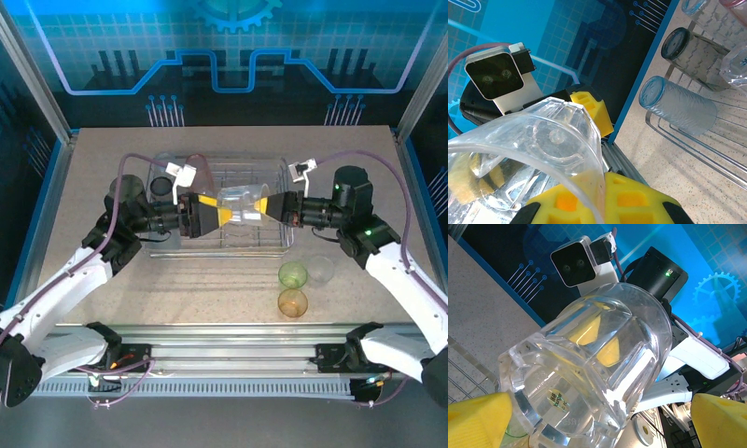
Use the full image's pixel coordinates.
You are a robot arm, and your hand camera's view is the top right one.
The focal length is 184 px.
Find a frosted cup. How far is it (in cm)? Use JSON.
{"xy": [677, 105], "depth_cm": 32.9}
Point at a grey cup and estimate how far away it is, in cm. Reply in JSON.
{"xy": [686, 52], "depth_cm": 31.8}
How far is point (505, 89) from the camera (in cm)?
18.8
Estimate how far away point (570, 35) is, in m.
0.68
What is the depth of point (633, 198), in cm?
7.2
